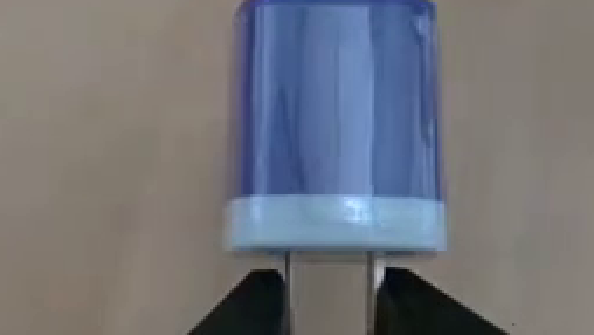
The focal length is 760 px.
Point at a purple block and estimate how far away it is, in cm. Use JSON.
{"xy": [337, 127], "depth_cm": 9.9}
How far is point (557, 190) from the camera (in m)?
0.14
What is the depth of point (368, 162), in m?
0.10
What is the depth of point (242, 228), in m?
0.10
